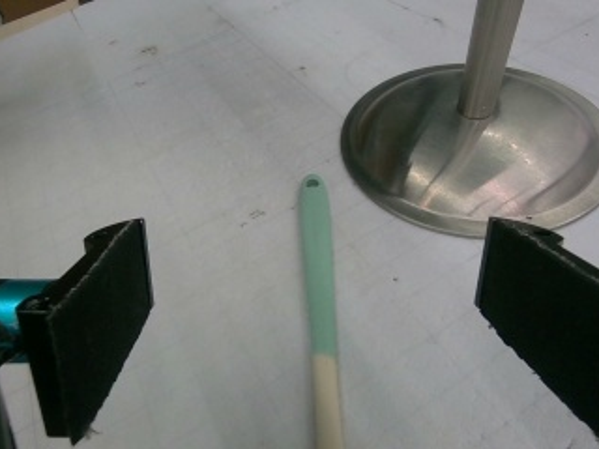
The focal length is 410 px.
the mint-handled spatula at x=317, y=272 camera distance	19.6cm.
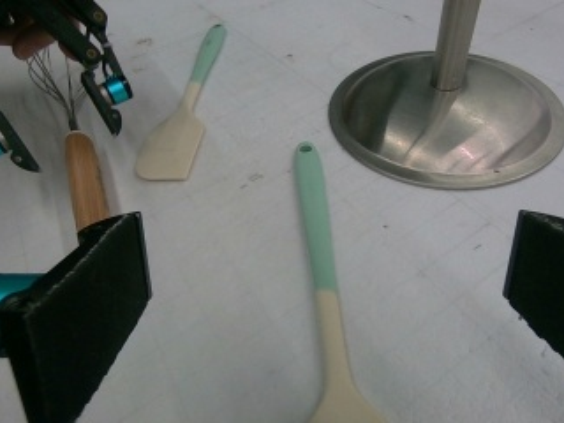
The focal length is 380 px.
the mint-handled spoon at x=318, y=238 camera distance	19.3cm.
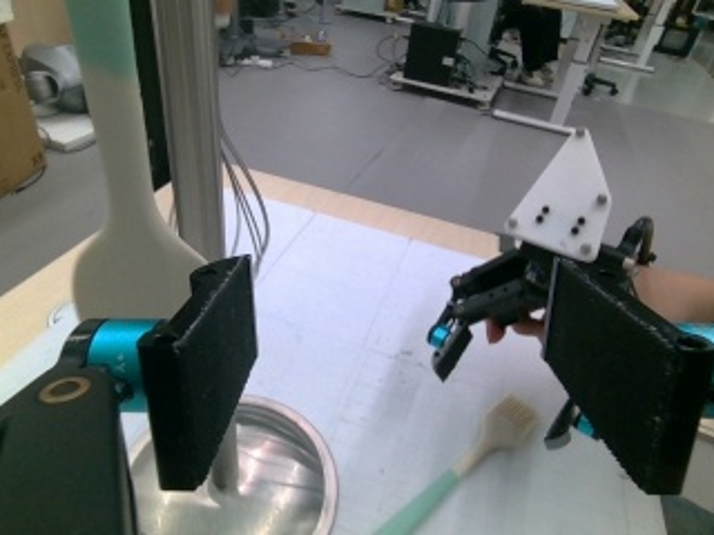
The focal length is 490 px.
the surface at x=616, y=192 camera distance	228.9cm.
